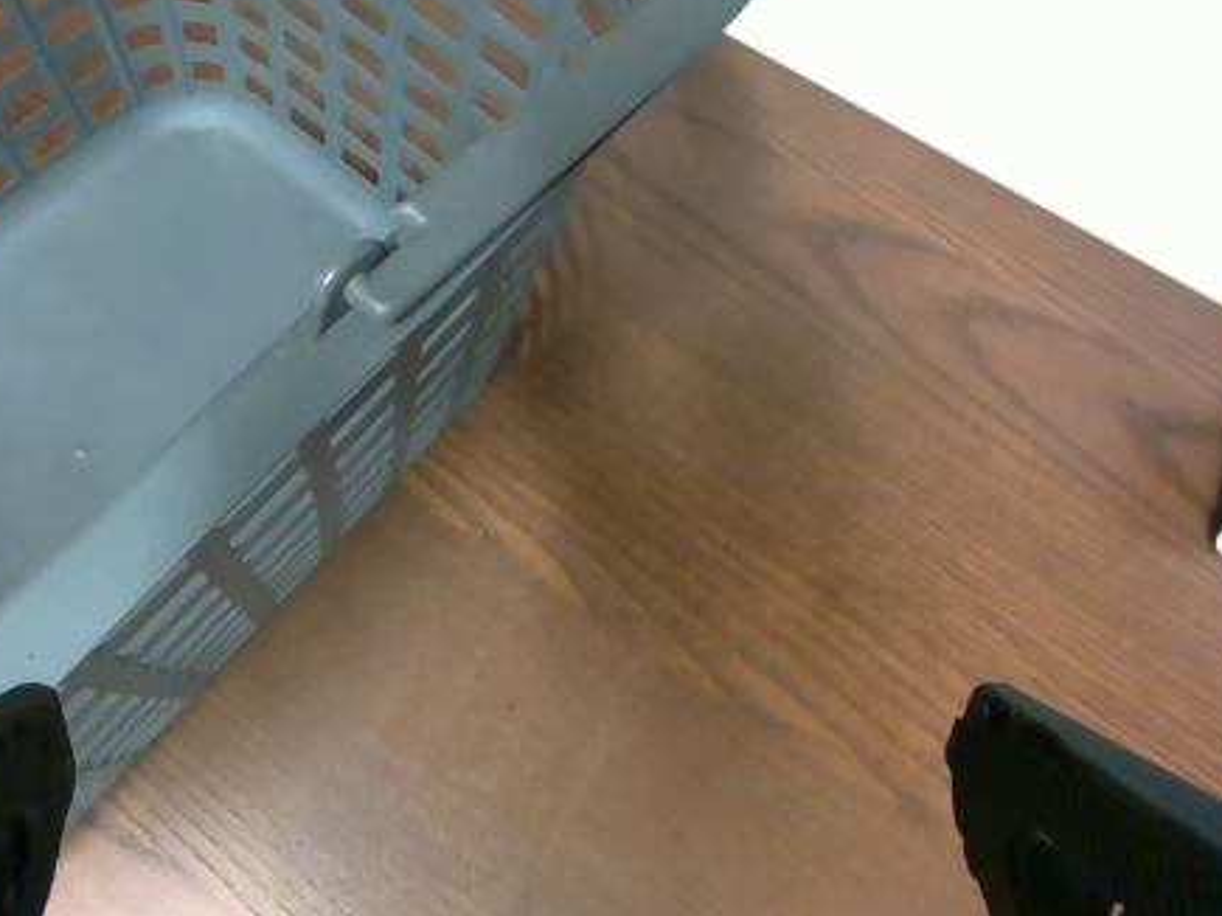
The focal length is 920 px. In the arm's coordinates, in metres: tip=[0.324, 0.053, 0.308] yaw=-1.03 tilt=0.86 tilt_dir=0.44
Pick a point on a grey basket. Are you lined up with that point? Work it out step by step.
Grey basket: at (195, 139)
Going straight down, the gripper lands at: (414, 788)
Error right in the image ≈ -0.126 m
Error up in the image ≈ 0.308 m
Image right, in the arm's axes = (cos(yaw), sin(yaw)) = (cos(-1.03), sin(-1.03)) = (0.515, -0.857)
Image up, in the arm's axes = (-sin(yaw), cos(yaw)) = (0.857, 0.515)
Move = error right · image right + error up · image up = -0.126 · (0.515, -0.857) + 0.308 · (0.857, 0.515) = (0.199, 0.267) m
New position = tip + move = (0.324, 0.053) + (0.199, 0.267) = (0.523, 0.320) m
Distance to move = √(0.199² + 0.267²) = 0.333 m
Lined up (within 0.02 m)? 0.333 ≥ 0.02, so no
